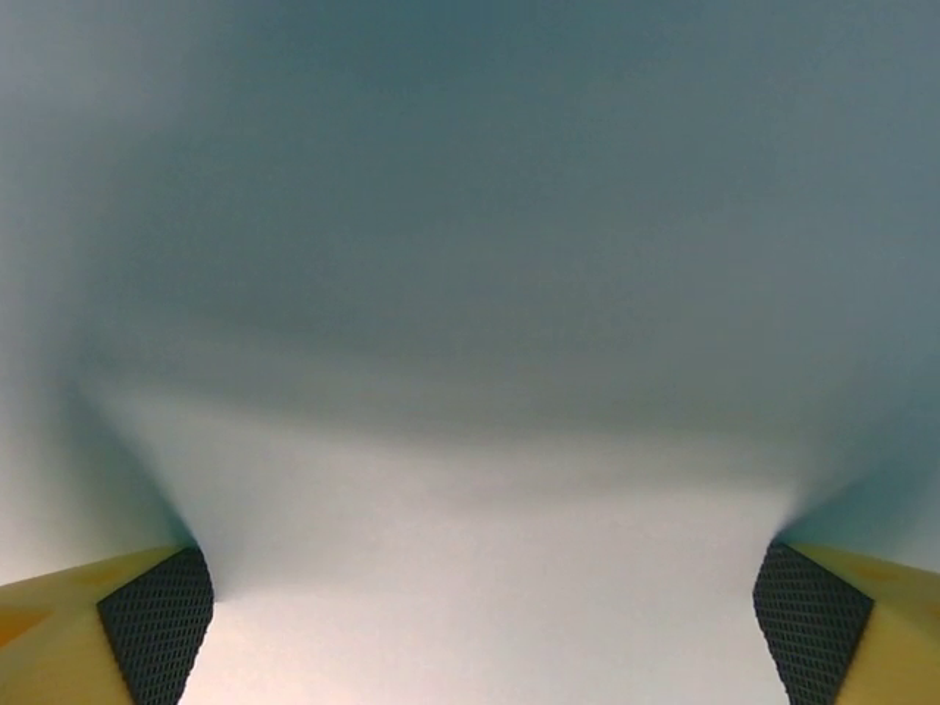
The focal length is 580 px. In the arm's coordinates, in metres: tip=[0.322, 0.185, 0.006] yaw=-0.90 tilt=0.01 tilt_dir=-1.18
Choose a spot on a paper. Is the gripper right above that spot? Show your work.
Paper: at (470, 500)
Going straight down, the gripper lands at: (480, 571)
Gap right in the picture ≈ -0.001 m
Gap up in the picture ≈ 0.016 m
Picture right, in the arm's axes = (cos(yaw), sin(yaw)) = (cos(-0.90), sin(-0.90)) = (0.622, -0.783)
Picture up, in the arm's axes = (-sin(yaw), cos(yaw)) = (0.783, 0.622)
Move = gap right × picture right + gap up × picture up = -0.001 × (0.622, -0.783) + 0.016 × (0.783, 0.622) = (0.012, 0.011) m
Target = tip + move = (0.322, 0.185) + (0.012, 0.011) = (0.334, 0.196) m
Distance to move = √(0.012² + 0.011²) = 0.016 m
Lined up (within 0.02 m)? 0.016 < 0.02, so yes
